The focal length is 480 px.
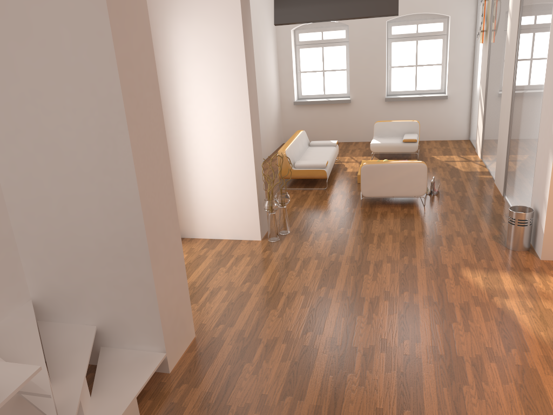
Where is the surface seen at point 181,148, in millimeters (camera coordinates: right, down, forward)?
(-1179, -732, 5926)

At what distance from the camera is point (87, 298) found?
3663 mm

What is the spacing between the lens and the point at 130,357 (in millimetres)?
3636

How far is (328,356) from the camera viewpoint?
3.77 metres

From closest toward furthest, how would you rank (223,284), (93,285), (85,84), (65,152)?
(85,84), (65,152), (93,285), (223,284)

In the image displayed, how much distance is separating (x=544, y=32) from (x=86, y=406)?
220 inches

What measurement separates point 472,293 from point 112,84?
3616 millimetres

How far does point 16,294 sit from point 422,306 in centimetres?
340

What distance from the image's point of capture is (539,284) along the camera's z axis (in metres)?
4.59

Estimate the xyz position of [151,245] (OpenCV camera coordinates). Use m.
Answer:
(-0.89, 0.27, 3.41)

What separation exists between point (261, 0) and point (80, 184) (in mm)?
7680

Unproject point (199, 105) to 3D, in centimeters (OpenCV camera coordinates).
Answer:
(-92, -121, 568)

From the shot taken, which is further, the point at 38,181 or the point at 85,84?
the point at 38,181

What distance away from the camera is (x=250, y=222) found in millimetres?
6035

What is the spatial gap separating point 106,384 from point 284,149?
5.30m

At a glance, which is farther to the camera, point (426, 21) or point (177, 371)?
point (426, 21)

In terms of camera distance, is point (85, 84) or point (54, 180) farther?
point (54, 180)

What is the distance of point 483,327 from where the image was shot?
3.99m

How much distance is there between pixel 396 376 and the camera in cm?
350

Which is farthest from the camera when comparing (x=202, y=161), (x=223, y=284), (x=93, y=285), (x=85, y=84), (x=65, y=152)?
(x=202, y=161)

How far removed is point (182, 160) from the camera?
5.98 metres

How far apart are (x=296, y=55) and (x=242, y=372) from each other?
912 cm

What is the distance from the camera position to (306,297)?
4.66 metres
